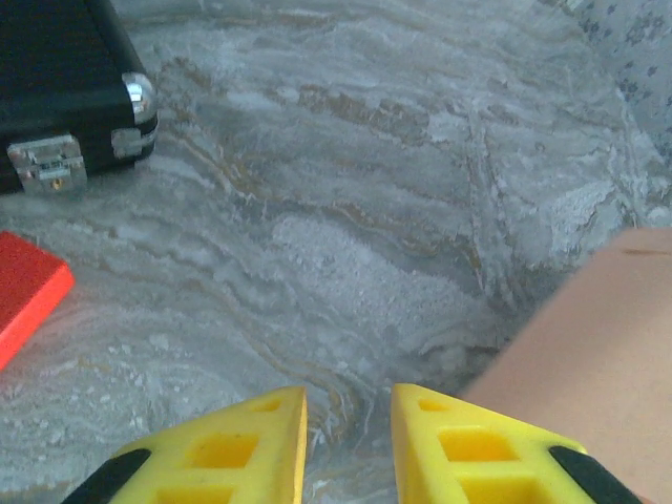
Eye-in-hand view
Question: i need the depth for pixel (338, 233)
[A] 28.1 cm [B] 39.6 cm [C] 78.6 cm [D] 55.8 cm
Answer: [A] 28.1 cm

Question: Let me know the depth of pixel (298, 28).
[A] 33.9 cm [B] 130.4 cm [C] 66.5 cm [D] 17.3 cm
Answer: [A] 33.9 cm

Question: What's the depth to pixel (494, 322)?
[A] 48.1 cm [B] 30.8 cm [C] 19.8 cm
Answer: [B] 30.8 cm

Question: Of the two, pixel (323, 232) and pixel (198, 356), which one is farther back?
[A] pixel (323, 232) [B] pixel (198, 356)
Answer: [A] pixel (323, 232)

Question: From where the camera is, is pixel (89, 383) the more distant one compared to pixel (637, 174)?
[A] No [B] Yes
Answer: [A] No

